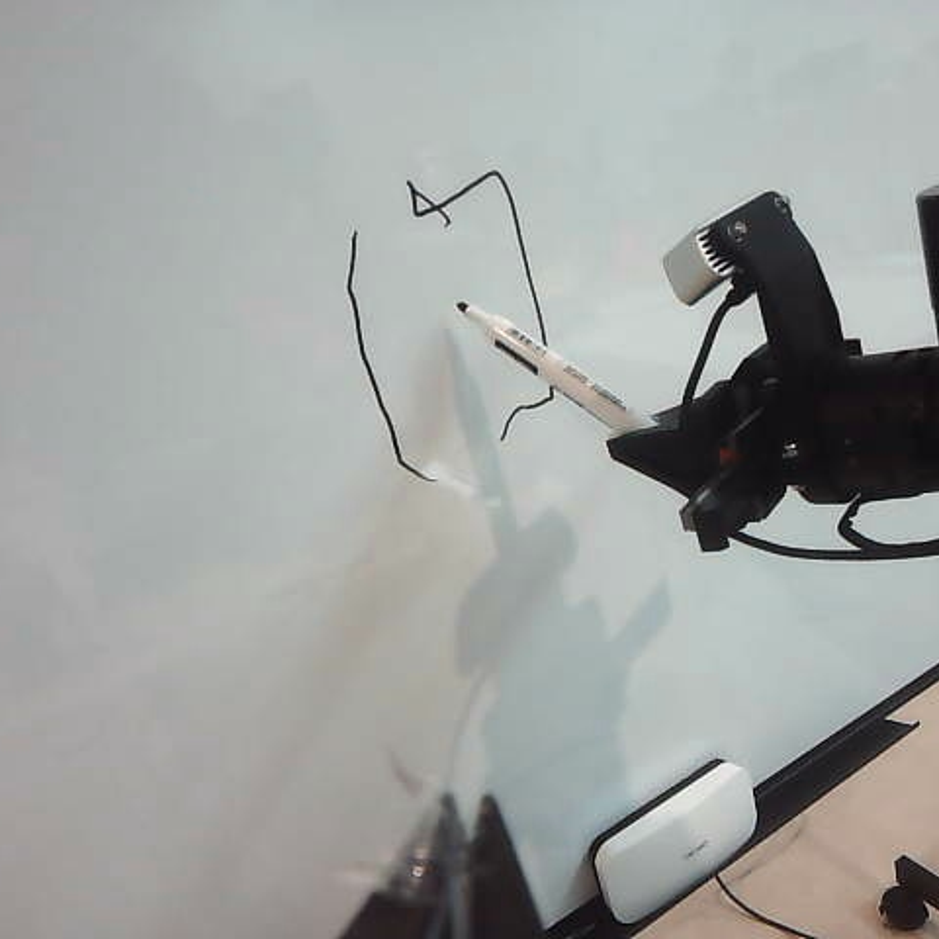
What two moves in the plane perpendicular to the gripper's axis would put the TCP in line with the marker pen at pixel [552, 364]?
0.8 cm right and 8.8 cm down

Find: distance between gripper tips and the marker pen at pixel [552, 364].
35.8 cm

